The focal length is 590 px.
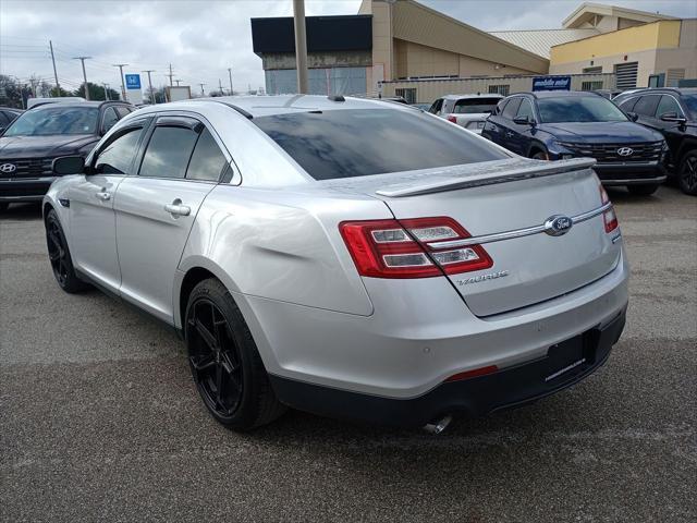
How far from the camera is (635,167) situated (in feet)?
28.9

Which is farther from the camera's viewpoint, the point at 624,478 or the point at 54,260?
the point at 54,260

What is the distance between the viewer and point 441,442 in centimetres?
280

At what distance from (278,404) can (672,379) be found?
226cm

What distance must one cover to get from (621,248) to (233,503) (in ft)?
7.05

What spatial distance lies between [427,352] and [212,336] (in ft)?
4.10

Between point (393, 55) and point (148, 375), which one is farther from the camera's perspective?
point (393, 55)

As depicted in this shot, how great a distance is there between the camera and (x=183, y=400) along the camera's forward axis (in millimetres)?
3287

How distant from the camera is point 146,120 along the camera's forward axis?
3.80 m

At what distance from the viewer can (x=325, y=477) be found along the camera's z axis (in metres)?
2.56

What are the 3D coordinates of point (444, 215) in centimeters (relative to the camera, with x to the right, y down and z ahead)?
(35, -17, 215)

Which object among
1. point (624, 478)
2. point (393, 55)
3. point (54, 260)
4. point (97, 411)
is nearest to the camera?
point (624, 478)

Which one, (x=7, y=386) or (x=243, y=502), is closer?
(x=243, y=502)

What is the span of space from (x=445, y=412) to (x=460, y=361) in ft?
0.72

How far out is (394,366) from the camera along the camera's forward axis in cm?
212

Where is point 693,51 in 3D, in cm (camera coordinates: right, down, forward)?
(2141, -1302, 3638)

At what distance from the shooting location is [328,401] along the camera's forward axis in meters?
2.34

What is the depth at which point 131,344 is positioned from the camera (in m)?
4.10

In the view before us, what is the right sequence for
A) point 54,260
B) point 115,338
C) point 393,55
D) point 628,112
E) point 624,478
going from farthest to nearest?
point 393,55 → point 628,112 → point 54,260 → point 115,338 → point 624,478

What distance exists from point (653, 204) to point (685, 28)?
34380mm

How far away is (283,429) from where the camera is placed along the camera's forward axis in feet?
9.64

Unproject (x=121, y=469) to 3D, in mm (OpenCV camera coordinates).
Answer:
(-1029, 940, 2652)

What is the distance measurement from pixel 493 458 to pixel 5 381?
2.89m
